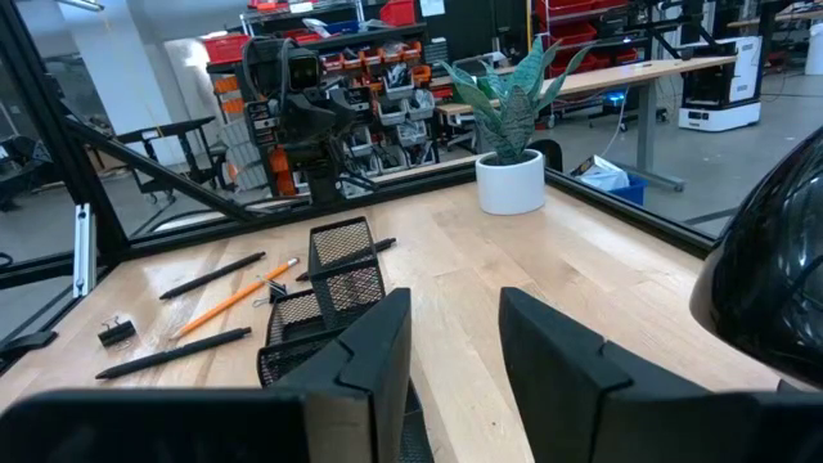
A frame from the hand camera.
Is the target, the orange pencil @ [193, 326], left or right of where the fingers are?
left
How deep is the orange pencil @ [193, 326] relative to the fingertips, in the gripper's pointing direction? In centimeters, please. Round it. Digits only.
30
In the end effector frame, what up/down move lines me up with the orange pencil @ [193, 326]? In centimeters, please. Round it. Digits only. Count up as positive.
-20
